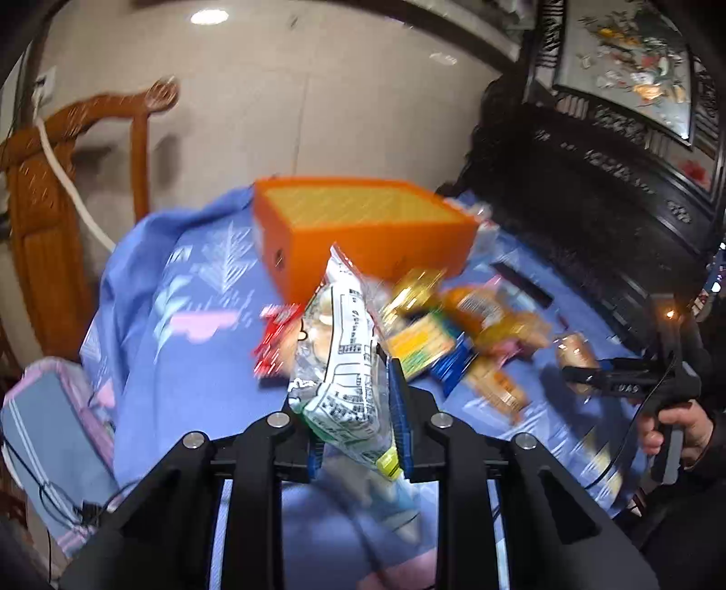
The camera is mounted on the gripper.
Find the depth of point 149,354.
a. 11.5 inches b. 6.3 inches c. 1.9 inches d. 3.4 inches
a.

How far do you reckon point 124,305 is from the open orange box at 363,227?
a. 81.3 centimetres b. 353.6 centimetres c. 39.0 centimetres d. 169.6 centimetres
c.

